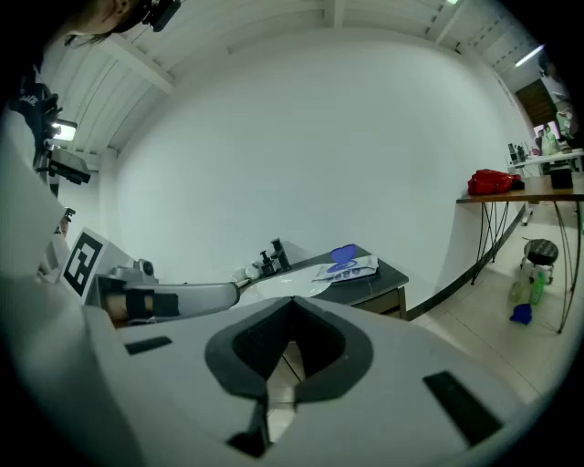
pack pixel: column 349, row 268
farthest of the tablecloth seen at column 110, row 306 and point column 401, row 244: no tablecloth visible
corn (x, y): not in this picture
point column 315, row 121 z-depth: 71.7 centimetres
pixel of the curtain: not found
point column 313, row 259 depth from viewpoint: 75.3 centimetres
